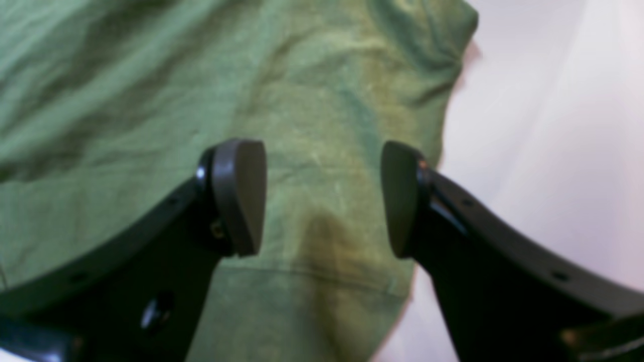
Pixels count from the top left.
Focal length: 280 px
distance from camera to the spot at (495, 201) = 17.9 cm
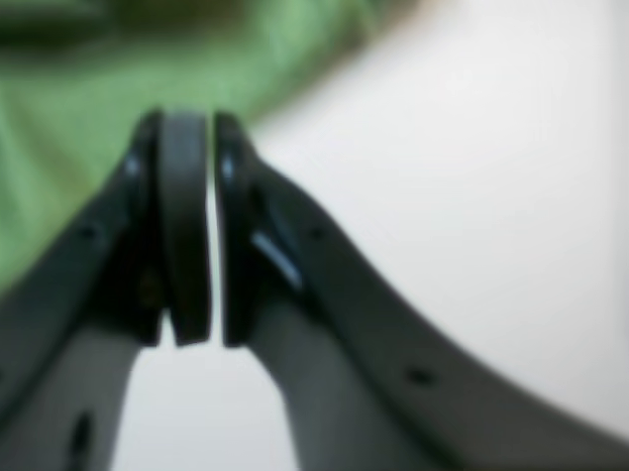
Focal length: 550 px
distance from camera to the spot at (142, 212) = 8.8 cm
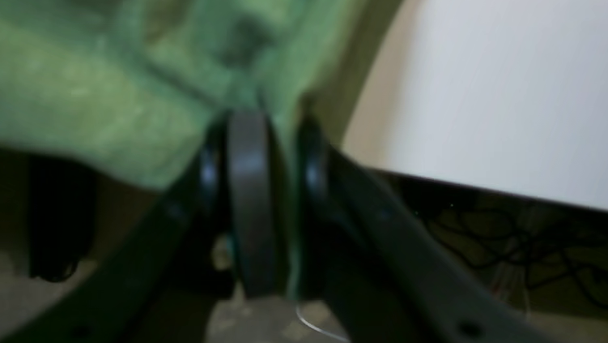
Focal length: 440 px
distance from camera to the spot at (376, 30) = 12.9 cm
